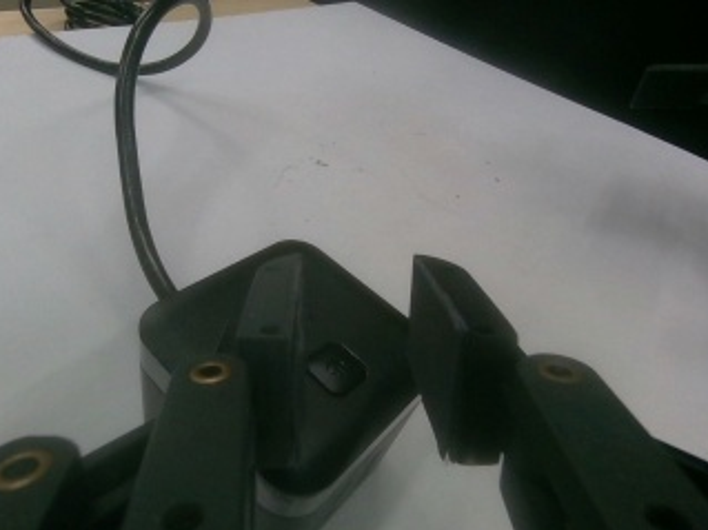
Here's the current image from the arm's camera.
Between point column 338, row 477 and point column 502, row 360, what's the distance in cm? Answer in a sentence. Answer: It comes to 4.5 cm.
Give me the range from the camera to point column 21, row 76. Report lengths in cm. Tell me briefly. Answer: 27.5 cm or so.
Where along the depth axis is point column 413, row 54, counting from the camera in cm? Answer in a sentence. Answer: Point column 413, row 54 sits about 49.2 cm away.
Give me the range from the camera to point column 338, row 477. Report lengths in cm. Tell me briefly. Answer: 9.8 cm from the camera.
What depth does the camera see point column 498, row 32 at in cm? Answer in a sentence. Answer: That's 63.4 cm.
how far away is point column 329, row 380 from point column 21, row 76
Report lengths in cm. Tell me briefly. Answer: ~29.4 cm
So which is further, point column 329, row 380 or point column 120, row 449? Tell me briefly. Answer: point column 329, row 380
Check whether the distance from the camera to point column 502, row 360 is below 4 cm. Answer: nope
